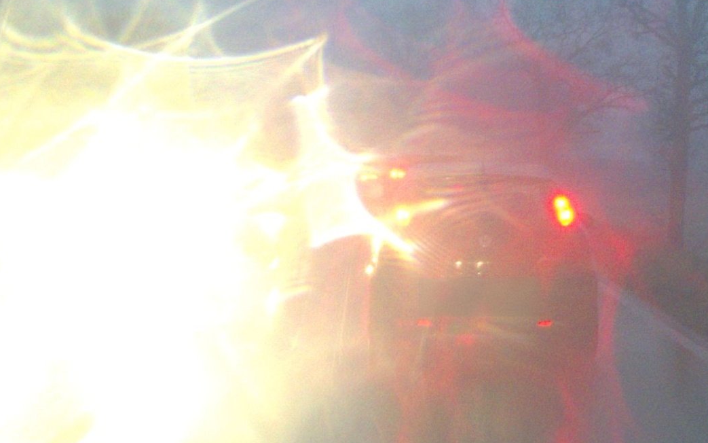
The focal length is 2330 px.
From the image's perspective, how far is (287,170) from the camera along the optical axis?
198 ft

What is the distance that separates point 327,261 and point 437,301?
0.80m

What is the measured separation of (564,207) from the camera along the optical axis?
626 inches

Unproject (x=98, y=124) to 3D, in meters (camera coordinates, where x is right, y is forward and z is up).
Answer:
(-2.80, 25.63, 1.05)

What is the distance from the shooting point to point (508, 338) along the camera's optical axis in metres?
15.8

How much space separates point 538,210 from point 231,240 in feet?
33.8

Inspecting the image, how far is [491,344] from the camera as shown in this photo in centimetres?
1580

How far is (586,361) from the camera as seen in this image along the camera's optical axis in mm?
15894

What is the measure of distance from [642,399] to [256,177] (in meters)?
44.9

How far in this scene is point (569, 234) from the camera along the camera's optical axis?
627 inches

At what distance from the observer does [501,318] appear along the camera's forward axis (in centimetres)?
1582

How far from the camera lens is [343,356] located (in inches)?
623

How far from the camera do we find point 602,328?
622 inches

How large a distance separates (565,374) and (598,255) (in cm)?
84

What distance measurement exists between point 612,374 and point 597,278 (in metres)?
0.66

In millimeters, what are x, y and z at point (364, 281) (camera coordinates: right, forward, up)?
(73, 15810, -404)

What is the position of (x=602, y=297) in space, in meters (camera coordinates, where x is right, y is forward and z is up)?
(1.69, 15.79, -0.52)

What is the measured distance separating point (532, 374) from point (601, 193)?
1316 mm
